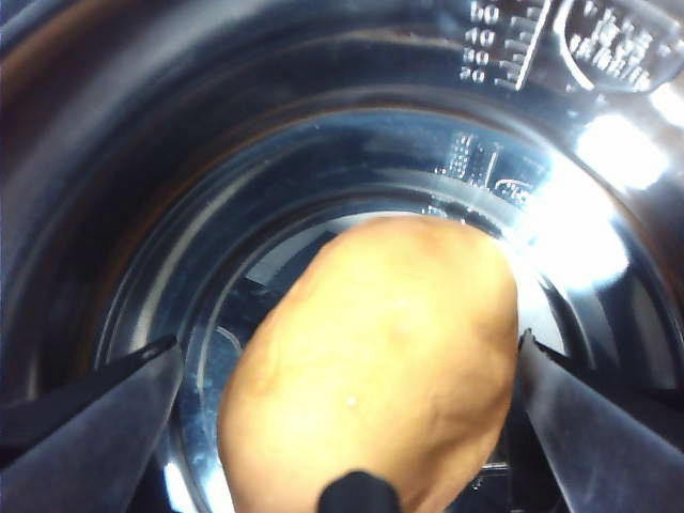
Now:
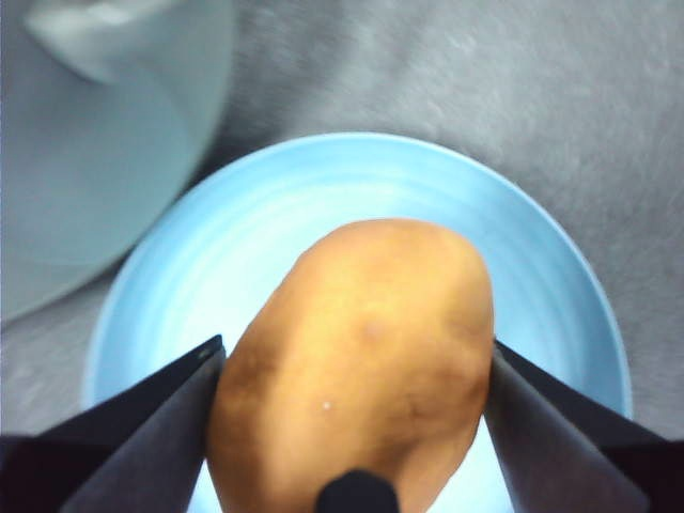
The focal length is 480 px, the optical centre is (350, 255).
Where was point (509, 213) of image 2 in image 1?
out of view
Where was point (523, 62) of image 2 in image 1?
out of view
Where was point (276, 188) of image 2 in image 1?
out of view
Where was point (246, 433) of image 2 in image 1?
moved
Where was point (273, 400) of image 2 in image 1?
moved
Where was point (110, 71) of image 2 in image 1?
out of view
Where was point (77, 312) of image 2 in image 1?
out of view
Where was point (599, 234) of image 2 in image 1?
out of view
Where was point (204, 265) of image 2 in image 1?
out of view
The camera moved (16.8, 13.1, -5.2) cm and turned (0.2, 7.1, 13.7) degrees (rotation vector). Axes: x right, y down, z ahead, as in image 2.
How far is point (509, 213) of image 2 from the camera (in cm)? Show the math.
Same point in image 1: out of view, so can't triangulate
Depth: about 19.8 cm
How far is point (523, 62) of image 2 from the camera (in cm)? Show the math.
Same point in image 1: out of view, so can't triangulate
Depth: about 22.9 cm
